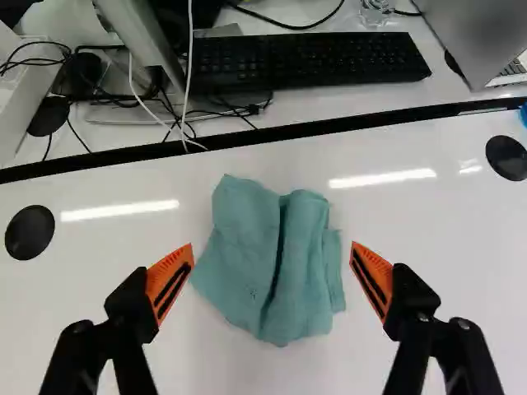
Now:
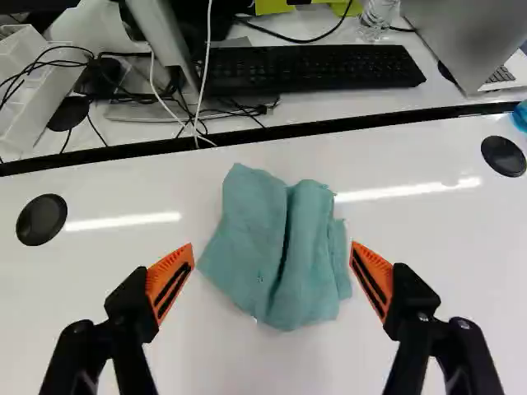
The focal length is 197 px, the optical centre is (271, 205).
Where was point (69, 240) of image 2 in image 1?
[59, 254]
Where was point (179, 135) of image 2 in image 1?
[166, 139]
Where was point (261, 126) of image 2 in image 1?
[253, 127]
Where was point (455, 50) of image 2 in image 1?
[464, 40]
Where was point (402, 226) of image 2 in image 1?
[398, 235]
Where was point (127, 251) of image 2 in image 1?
[118, 265]
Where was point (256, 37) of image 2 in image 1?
[247, 23]
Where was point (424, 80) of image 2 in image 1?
[429, 73]
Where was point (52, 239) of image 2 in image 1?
[42, 252]
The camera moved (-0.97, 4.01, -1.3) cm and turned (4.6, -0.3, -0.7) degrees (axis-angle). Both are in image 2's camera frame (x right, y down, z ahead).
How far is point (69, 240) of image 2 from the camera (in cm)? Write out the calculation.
In image 1: (59, 254)
Lens distortion: too large to triangulate
Estimated depth ~ 30.0 cm
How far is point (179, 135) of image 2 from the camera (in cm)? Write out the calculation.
In image 1: (166, 139)
Lens distortion: small
With the camera's turn undone = (166, 139) rotated by (-4.6, 0.3, 0.7) degrees = (170, 155)
Parallax in y = 155 - 135 = 20 px
Pixels from centre = 155 - 205 = -50 px
Depth = (focal length * move down - pixels from centre * move ahead) / parallax = (197 * 4.01 - (-50) * (-1.3)) / 20 = (789.97 - 65) / 20 = 724.97 / 20 = 36.2 cm
